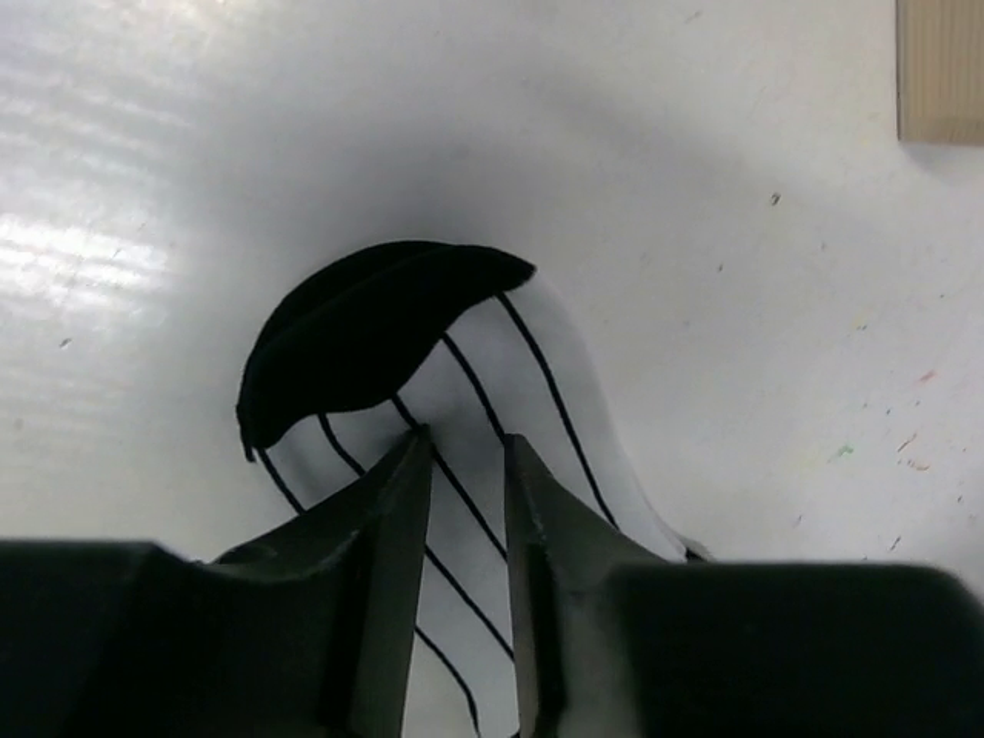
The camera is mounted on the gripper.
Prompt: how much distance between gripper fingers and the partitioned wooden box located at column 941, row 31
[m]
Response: 0.152 m away.

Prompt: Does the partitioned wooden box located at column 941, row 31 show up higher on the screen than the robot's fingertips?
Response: Yes.

